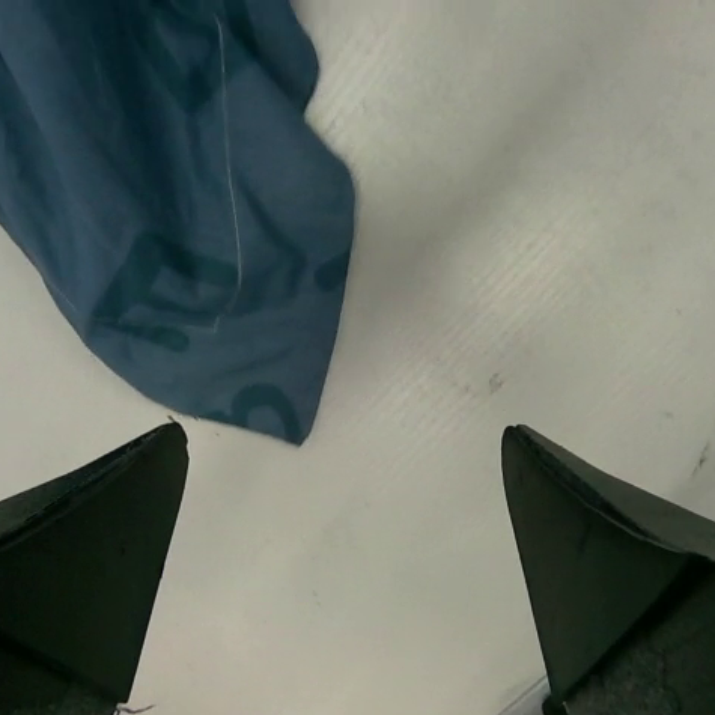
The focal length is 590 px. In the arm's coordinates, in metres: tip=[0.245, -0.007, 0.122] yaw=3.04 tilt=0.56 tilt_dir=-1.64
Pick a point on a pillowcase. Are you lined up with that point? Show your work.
Pillowcase: pixel (175, 194)
Spot straight below the gripper: (364, 323)
Error right in the picture ≈ -0.074 m
Error up in the picture ≈ 0.055 m
Picture right, in the arm's axes = (cos(yaw), sin(yaw)) = (cos(3.04), sin(3.04)) = (-0.995, 0.101)
Picture up, in the arm's axes = (-sin(yaw), cos(yaw)) = (-0.101, -0.995)
Move = error right × picture right + error up × picture up = -0.074 × (-0.995, 0.101) + 0.055 × (-0.101, -0.995) = (0.068, -0.062) m
Goal = tip + move = (0.245, -0.007) + (0.068, -0.062) = (0.313, -0.069) m
Length of the move = √(0.068² + (-0.062)²) = 0.092 m
Lined up (within 0.02 m)? 0.092 ≥ 0.02, so no
